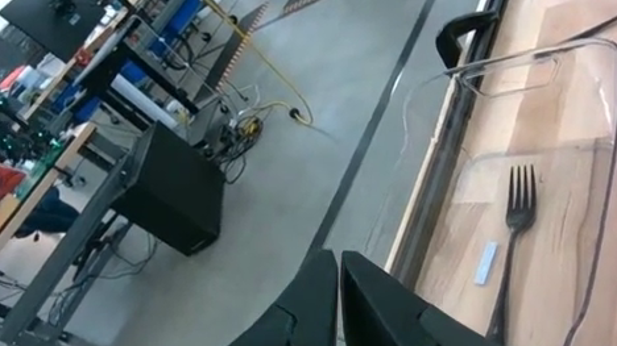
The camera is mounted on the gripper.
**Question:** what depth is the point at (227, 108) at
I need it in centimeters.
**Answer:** Somewhere near 343.8 cm.

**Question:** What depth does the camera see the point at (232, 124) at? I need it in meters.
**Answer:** Close to 3.206 m.

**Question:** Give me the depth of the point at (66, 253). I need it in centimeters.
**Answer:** About 226.3 cm.

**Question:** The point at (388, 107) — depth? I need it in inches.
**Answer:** Roughly 84.8 in.

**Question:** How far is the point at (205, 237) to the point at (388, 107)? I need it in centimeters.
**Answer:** roughly 121.4 cm

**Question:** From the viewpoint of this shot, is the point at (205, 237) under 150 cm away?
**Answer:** no

